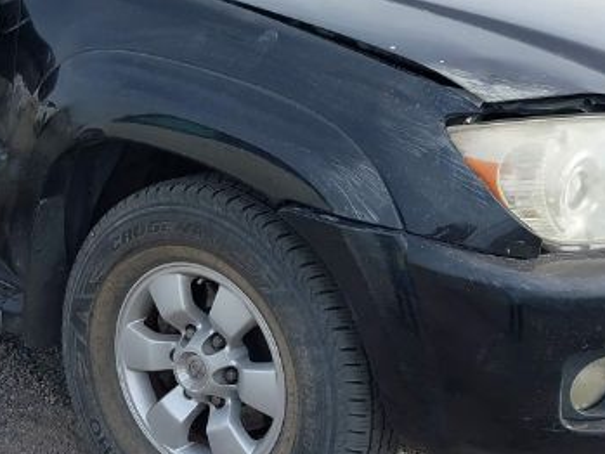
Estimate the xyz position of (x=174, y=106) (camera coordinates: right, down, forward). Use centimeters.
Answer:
(-28, -26, 242)

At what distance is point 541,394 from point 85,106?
1.16 metres

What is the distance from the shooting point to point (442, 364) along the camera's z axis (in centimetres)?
227

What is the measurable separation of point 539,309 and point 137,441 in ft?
3.43

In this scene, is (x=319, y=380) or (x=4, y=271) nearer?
(x=319, y=380)

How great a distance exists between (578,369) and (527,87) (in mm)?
561

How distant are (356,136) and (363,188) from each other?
0.35 ft

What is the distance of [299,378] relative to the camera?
2392 mm

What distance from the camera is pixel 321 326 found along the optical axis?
2.34m

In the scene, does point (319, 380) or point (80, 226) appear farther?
point (80, 226)

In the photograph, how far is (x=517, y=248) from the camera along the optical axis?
223 centimetres

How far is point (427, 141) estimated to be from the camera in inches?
88.0

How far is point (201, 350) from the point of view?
101 inches

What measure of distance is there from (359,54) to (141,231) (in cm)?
64

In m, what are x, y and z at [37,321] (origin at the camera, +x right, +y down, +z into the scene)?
(-0.68, 0.24, 2.87)

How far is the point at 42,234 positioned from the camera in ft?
9.16

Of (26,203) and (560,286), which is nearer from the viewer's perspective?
(560,286)

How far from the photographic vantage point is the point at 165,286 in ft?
8.46

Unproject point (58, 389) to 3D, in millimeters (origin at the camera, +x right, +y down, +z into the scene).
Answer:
(-721, 478, 3312)

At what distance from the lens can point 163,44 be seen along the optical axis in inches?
97.8

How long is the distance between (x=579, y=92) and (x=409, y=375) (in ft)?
2.18
